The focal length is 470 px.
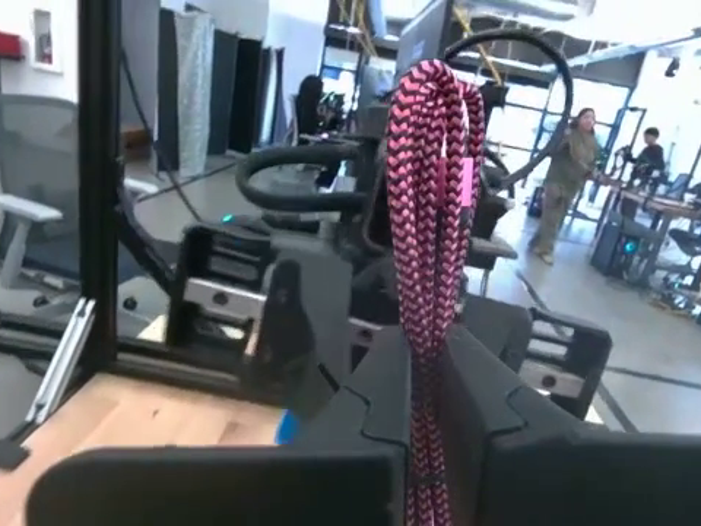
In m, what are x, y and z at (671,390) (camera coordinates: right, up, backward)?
(1.941, -0.773, -2.744)

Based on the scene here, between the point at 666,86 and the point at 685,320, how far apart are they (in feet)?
7.63

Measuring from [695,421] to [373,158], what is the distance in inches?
119.71

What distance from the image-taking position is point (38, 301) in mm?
1927

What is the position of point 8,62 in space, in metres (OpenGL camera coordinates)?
(-3.511, 2.064, -5.004)

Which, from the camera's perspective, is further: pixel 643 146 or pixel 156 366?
pixel 643 146

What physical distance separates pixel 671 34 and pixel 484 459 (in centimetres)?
539.0

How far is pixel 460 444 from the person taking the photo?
2.91 inches

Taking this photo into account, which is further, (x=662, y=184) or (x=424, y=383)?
(x=662, y=184)

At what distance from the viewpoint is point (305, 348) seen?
0.507ft

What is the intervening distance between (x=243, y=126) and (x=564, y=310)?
4.26 meters

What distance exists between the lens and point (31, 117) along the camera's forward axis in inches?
75.71

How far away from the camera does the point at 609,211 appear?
483.3 centimetres

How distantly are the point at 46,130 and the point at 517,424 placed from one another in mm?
2339

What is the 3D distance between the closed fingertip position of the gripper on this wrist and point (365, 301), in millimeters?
89

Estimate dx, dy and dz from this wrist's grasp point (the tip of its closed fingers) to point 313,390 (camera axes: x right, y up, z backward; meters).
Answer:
(-0.026, -0.018, -0.032)

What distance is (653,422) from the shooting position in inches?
94.05

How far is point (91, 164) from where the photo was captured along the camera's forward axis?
0.57m

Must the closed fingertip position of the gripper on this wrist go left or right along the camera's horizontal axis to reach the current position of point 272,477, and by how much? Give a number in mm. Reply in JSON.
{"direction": "left", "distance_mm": 21}

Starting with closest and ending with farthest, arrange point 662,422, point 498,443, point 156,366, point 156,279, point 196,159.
point 498,443 → point 156,279 → point 156,366 → point 662,422 → point 196,159

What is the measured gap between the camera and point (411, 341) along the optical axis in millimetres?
95

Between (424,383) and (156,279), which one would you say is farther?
(156,279)

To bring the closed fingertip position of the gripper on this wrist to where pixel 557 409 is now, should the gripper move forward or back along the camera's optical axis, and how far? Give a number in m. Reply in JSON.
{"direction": "back", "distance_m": 0.042}

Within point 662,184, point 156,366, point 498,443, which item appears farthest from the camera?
point 662,184

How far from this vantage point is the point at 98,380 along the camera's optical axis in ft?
2.12

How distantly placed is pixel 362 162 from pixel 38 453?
49.5 cm

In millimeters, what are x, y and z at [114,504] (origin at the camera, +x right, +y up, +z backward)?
(-18, -18, -36)
